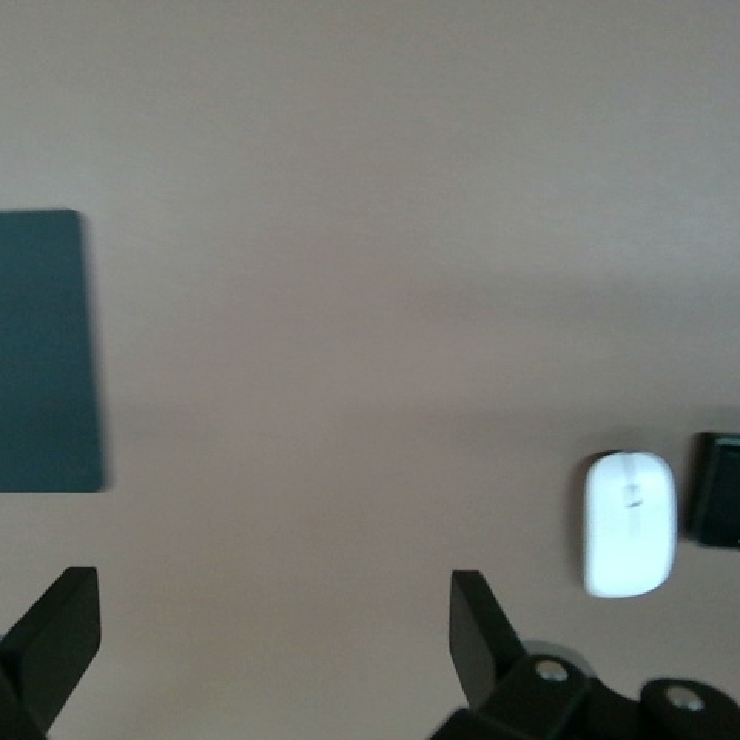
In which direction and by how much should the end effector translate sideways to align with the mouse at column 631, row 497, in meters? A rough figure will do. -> 0.24 m to the right, roughly.
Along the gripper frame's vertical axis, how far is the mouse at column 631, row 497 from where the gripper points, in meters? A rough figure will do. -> It's 0.04 m down.
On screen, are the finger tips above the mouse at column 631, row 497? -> No.
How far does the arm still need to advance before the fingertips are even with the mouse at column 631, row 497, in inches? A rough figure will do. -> 10 in ahead.
